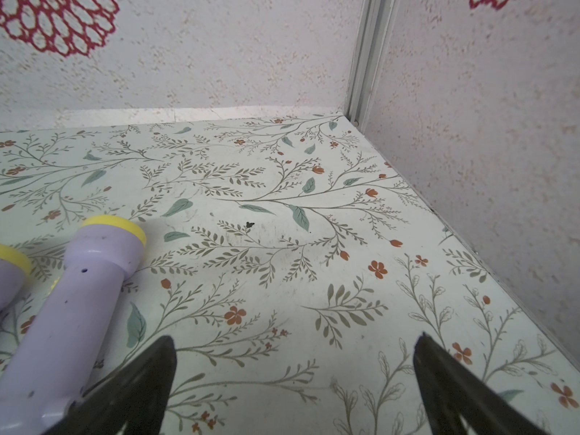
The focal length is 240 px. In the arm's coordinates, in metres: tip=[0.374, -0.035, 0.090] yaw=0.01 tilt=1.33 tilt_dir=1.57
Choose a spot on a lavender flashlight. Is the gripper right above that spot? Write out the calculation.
Lavender flashlight: at (43, 379)
Going straight down, the gripper lands at: (291, 409)
Error right in the picture ~ -0.132 m
Error up in the picture ~ 0.003 m
Picture right, in the arm's axes = (cos(yaw), sin(yaw)) = (cos(0.01), sin(0.01)) = (1.000, 0.010)
Picture up, in the arm's axes = (-sin(yaw), cos(yaw)) = (-0.010, 1.000)
Move = error right * picture right + error up * picture up = -0.132 * (1.000, 0.010) + 0.003 * (-0.010, 1.000) = (-0.132, 0.002) m
Target = tip + move = (0.374, -0.035) + (-0.132, 0.002) = (0.242, -0.033) m
Distance to move = sqrt((-0.132)**2 + 0.002**2) = 0.132 m
Lined up (within 0.02 m)? 0.132 >= 0.02, so no
